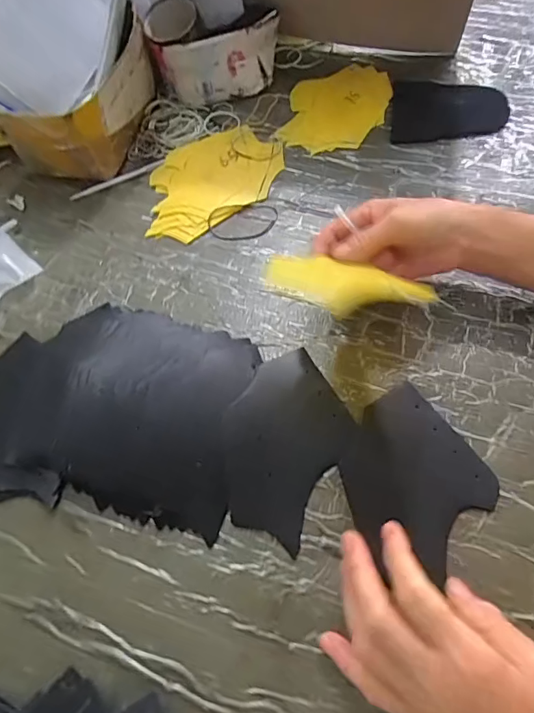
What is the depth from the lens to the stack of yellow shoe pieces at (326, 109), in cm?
54.1
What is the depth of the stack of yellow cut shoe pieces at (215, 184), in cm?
50.0
